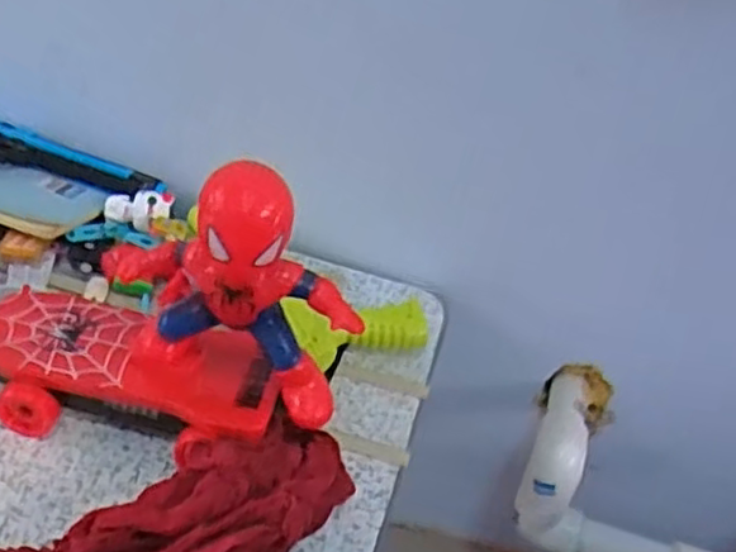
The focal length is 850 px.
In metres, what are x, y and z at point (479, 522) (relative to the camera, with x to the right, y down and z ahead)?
(0.119, 0.262, 0.902)

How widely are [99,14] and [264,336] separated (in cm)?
44.9

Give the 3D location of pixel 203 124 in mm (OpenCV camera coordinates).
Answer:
(-169, -156, 866)

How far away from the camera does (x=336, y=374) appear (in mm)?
628

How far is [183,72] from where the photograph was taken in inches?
33.32

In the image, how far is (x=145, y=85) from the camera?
0.83 m

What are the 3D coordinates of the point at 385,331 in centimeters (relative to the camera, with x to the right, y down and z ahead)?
(1.3, 4.1, 63.4)

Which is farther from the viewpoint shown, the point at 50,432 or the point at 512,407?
the point at 512,407

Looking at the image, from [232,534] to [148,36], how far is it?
53.0cm

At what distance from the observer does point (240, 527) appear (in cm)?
46.6

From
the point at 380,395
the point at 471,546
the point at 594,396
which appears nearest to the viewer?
the point at 380,395

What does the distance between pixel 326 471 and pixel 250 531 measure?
6.8 cm

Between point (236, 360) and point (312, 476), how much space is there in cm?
8.8

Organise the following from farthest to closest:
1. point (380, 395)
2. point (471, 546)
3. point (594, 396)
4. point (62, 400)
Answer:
1. point (471, 546)
2. point (594, 396)
3. point (380, 395)
4. point (62, 400)

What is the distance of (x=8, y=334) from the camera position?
1.744ft

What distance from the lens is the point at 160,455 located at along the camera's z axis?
53.8cm

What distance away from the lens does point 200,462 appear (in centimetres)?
48.5

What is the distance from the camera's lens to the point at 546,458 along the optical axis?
2.262 feet

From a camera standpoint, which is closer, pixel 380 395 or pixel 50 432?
pixel 50 432

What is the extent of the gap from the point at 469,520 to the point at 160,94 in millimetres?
550

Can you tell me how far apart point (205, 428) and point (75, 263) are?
8.93 inches

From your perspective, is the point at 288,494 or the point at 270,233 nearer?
the point at 270,233

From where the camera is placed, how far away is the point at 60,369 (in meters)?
0.52
